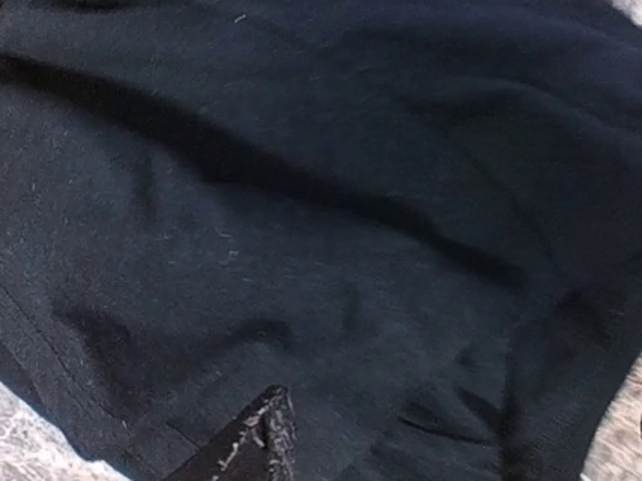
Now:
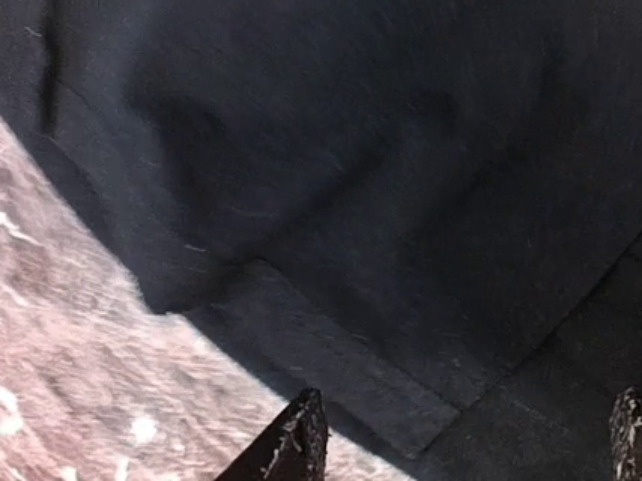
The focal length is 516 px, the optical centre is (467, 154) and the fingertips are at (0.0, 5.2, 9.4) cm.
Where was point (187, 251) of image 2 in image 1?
[113, 423]
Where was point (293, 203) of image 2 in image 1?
[187, 393]
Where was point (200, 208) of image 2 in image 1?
[124, 396]
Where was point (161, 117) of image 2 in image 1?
[84, 327]
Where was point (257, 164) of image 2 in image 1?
[161, 367]
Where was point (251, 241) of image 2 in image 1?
[160, 415]
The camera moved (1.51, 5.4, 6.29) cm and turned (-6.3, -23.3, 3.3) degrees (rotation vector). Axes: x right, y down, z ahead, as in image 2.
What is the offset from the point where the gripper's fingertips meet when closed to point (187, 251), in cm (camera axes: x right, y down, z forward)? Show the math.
Match in image 1: (113, 423)
Lens distortion: too large to triangulate
Estimated depth: about 10.6 cm
Right of the camera: about -6.5 cm
Down from the camera: about 2.3 cm
Offset = (right, down, depth) - fingertips = (-6.5, 2.3, 10.6) - (0.0, 5.2, 9.4) = (-6.5, -2.9, 1.2) cm
Between the fingers? no
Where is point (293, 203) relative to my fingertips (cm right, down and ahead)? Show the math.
Match in image 1: (187, 393)
Lens distortion: too large to triangulate
Estimated depth: about 11.0 cm
Right of the camera: about -3.9 cm
Down from the camera: about 1.1 cm
Offset = (right, down, depth) - fingertips = (-3.9, 1.1, 11.0) - (0.0, 5.2, 9.4) = (-3.9, -4.1, 1.6) cm
Between the fingers? no
